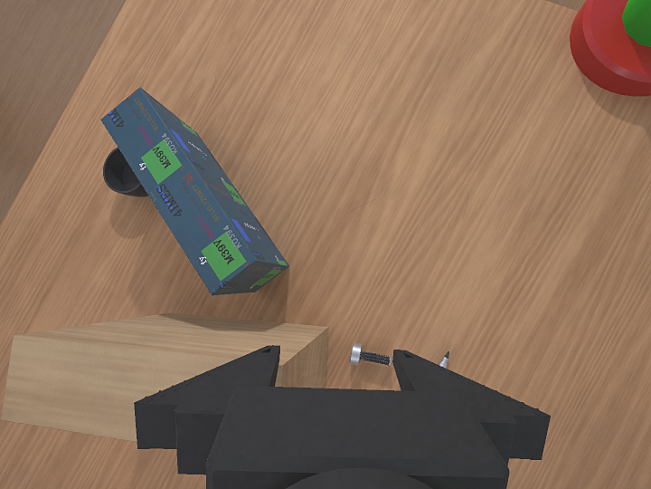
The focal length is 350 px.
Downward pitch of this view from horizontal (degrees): 79
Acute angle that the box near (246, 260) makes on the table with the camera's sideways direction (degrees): 54
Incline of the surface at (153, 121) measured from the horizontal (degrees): 0
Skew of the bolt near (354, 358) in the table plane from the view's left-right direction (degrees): 10
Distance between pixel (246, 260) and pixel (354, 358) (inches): 4
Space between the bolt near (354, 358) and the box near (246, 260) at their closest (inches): 3
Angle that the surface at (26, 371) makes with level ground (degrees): 0
